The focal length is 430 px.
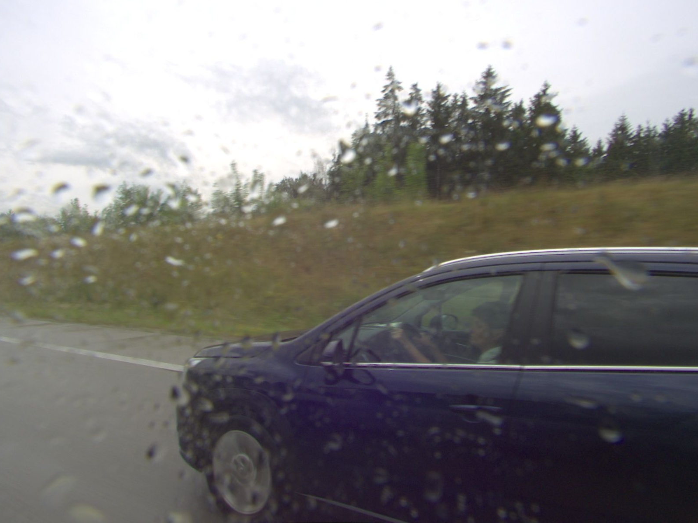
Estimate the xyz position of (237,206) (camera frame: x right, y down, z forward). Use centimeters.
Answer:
(-706, -335, 2677)

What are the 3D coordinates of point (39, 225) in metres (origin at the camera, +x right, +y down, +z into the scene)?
(-30.29, -3.34, 40.63)

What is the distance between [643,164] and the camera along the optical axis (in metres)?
59.8

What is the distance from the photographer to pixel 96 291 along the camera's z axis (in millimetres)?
20145

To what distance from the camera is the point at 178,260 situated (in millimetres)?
20652

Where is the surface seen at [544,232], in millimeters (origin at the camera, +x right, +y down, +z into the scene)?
(6118, -856, 13738)

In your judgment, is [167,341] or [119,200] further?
[119,200]

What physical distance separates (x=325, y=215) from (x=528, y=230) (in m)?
9.16

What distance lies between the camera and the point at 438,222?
53.2ft

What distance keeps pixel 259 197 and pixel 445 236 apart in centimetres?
1560

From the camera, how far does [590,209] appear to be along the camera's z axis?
1395 centimetres

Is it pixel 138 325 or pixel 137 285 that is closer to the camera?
pixel 138 325

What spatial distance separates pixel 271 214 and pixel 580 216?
43.3ft

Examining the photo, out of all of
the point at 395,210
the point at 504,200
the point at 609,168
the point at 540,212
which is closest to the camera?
the point at 540,212

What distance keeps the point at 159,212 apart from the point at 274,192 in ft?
35.7

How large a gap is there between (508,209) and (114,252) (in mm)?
22428

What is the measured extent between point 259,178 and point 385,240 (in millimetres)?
14281

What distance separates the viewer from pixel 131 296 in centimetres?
1899

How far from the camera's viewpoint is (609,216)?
13.3 metres

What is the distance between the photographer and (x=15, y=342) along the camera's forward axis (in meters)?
9.03

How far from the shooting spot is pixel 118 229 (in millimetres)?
28455

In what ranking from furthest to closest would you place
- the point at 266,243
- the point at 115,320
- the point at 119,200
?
1. the point at 119,200
2. the point at 266,243
3. the point at 115,320

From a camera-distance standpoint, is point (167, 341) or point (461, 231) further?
point (461, 231)
